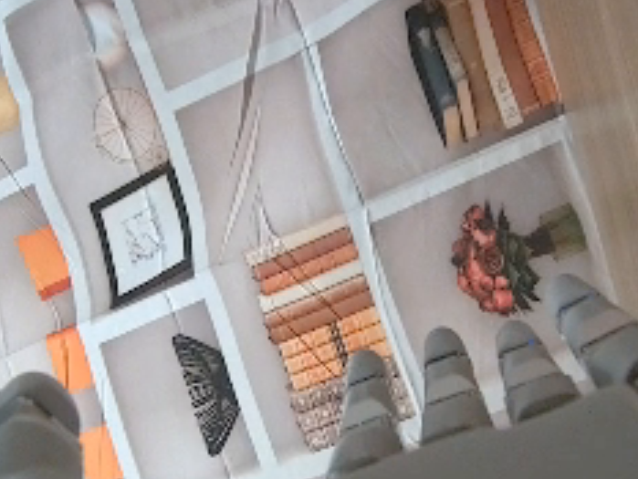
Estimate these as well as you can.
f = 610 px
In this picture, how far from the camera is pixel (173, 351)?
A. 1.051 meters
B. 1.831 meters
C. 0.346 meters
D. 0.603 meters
D
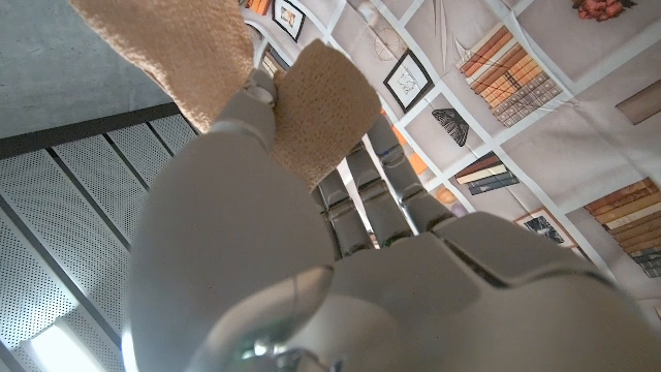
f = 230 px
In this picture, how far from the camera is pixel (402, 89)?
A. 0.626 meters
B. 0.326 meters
A
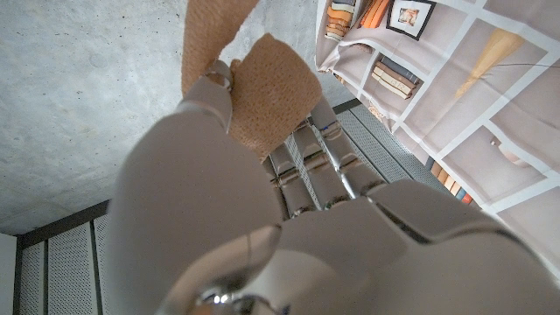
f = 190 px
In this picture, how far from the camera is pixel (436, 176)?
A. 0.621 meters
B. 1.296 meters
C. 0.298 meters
A
